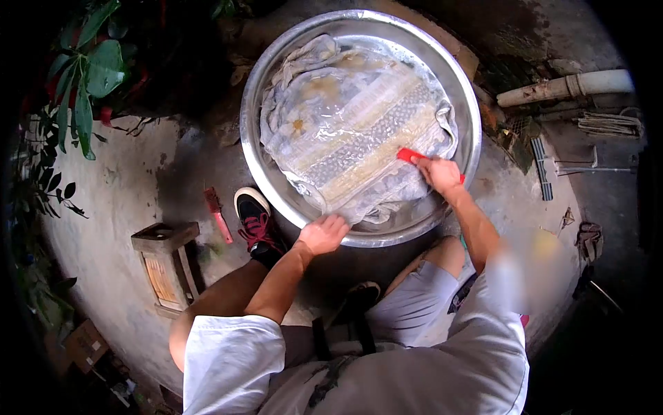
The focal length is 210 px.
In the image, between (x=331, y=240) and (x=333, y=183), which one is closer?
(x=331, y=240)

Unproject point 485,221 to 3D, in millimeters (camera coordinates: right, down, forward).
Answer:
(308, 43, 339)

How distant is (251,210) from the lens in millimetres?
594

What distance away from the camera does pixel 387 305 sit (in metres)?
0.501

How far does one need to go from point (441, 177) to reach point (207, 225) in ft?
2.522

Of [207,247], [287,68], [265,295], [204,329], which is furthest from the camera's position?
[207,247]

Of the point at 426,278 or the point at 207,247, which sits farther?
the point at 207,247

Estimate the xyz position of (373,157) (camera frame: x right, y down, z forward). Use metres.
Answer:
(0.120, -0.119, 0.575)

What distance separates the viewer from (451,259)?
520 mm

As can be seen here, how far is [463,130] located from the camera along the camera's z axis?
52.9cm

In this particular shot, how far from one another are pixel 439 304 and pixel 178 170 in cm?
98.4

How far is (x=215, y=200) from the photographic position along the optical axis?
2.188 ft

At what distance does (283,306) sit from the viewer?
0.318 meters

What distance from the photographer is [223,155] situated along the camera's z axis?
0.649 metres

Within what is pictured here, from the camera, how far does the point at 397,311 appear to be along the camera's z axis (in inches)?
18.49

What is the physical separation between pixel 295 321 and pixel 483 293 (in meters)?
0.751

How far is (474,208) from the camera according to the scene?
37.2 cm

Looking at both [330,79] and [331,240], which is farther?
[330,79]

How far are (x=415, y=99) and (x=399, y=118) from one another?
0.280 feet

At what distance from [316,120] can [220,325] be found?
20.50 inches

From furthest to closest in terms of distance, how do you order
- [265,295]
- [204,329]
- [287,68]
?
[287,68] → [265,295] → [204,329]

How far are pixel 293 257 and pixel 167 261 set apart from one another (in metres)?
0.475

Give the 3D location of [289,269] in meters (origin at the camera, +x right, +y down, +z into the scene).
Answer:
(-0.078, 0.131, 0.378)
